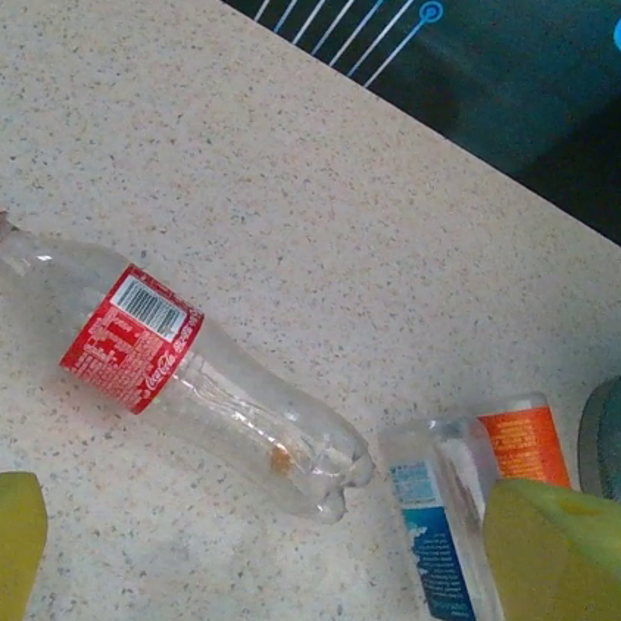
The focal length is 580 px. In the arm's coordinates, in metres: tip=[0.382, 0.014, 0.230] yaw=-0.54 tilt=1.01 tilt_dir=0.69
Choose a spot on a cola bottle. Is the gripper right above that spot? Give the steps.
Cola bottle: pixel (181, 371)
Spot straight below the gripper: (49, 546)
Offset right in the picture: about 0.039 m
Offset up in the picture: about 0.075 m
Picture right, in the arm's axes = (cos(yaw), sin(yaw)) = (cos(-0.54), sin(-0.54)) = (0.858, -0.514)
Picture up, in the arm's axes = (-sin(yaw), cos(yaw)) = (0.514, 0.858)
Move = offset right * picture right + offset up * picture up = 0.039 * (0.858, -0.514) + 0.075 * (0.514, 0.858) = (0.072, 0.044) m
New position = tip + move = (0.382, 0.014) + (0.072, 0.044) = (0.454, 0.058) m
Distance to move = sqrt(0.072^2 + 0.044^2) = 0.084 m
Lined up (within 0.02 m)? 0.084 >= 0.02, so no
